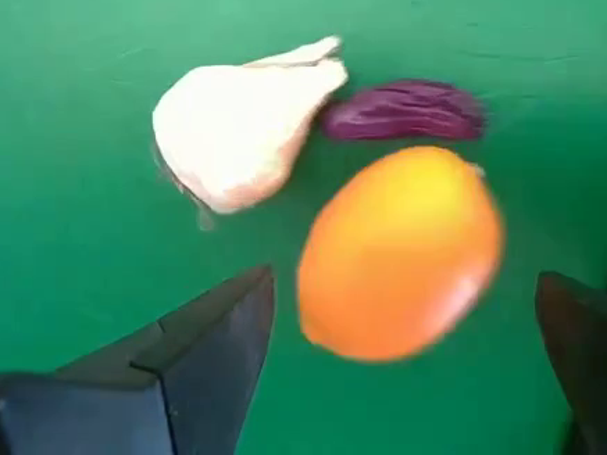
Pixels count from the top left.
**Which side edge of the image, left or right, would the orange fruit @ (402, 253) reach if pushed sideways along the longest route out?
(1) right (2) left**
2

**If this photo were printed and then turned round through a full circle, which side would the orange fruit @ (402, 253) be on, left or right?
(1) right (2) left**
1

